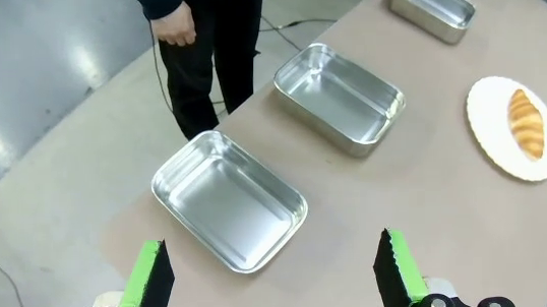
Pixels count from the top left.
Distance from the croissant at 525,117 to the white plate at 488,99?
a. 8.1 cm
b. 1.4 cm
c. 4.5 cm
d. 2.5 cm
a

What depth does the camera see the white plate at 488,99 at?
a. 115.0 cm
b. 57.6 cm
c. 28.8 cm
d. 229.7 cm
b

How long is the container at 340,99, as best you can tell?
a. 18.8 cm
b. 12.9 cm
a

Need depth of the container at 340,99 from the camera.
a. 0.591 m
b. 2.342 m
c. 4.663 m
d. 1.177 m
a

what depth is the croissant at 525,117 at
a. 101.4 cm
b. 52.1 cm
b

